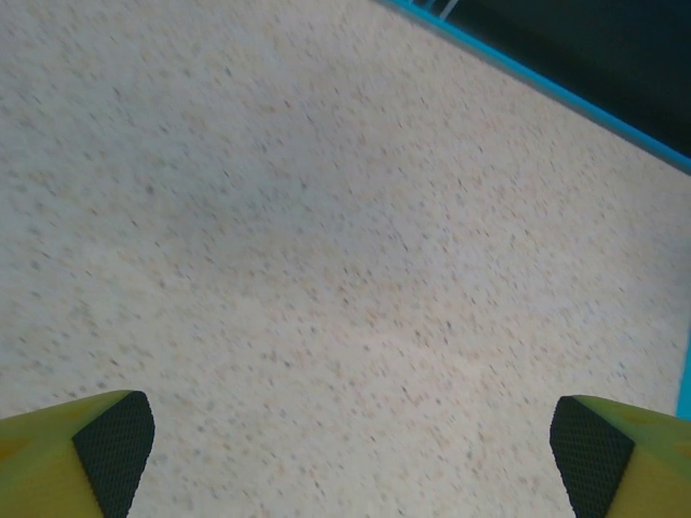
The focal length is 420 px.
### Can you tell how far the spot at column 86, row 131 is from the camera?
About 24.2 centimetres.

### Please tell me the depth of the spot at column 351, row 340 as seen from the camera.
About 26.3 centimetres.

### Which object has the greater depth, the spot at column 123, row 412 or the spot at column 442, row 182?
The spot at column 442, row 182.

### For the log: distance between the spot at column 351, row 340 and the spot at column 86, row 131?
About 20.0 centimetres.

